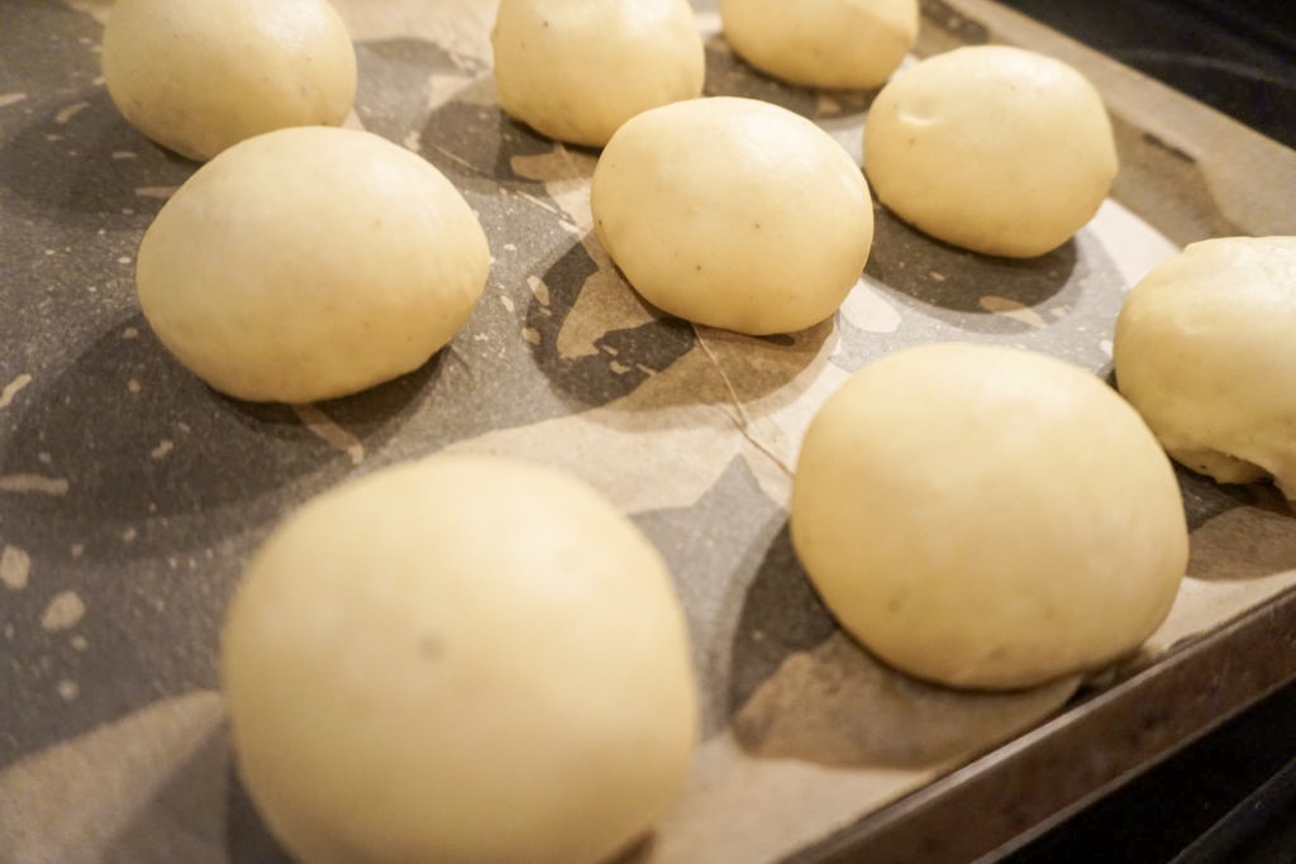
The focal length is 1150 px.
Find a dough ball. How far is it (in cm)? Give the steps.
Pixel: (989, 515)
Opposite edges: (803, 461), (1180, 573)
Span in pixels = √((1180 - 803)² + (573 - 461)²) = 393 px
Actual span ≈ 6.7 cm
Distance = focal length · actual span / span in pixels = 1150 · 6.7 / 393 = 19.6 cm
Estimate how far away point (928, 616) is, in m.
0.193
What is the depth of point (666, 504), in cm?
22.6
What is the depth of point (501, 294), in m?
0.265
